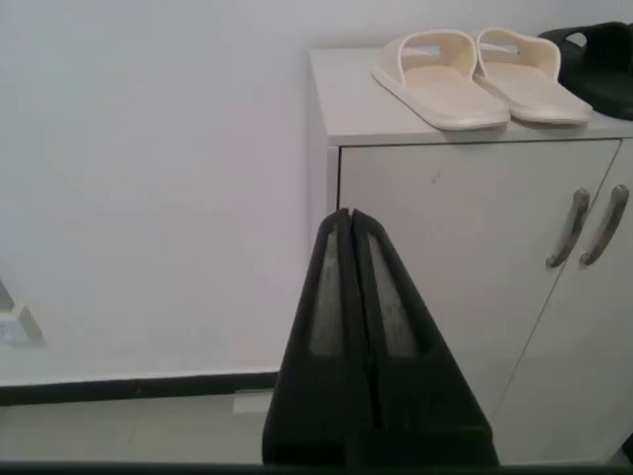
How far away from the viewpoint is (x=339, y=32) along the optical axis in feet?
1.373

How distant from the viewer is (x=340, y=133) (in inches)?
9.80

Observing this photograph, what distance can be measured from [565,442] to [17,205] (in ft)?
2.350

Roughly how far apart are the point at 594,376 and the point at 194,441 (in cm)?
55.3

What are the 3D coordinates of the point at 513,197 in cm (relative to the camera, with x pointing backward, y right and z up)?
(-29.2, 13.4, 2.7)

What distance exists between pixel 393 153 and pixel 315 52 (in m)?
0.197

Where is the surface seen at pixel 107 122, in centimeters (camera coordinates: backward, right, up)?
(-44.3, -21.8, 12.0)

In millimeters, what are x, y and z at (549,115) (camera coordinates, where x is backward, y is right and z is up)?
(-255, 138, 73)

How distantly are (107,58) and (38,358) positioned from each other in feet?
1.531

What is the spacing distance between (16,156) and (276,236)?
296mm

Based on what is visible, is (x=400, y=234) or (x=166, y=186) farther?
(x=166, y=186)

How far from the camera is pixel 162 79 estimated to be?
16.77 inches

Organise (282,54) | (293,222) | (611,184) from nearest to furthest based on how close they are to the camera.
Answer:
(611,184), (282,54), (293,222)

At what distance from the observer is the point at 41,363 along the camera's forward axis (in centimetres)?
63.7

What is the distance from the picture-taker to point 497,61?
0.320 metres

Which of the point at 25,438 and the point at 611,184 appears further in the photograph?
the point at 25,438

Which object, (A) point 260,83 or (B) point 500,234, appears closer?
(B) point 500,234

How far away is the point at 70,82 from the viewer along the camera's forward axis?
41.8 cm

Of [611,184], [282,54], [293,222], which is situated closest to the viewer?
[611,184]

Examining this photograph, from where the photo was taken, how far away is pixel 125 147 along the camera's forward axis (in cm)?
45.9

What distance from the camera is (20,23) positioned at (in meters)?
0.387

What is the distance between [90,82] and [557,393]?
22.75 inches

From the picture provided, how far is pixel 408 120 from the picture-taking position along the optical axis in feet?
0.875
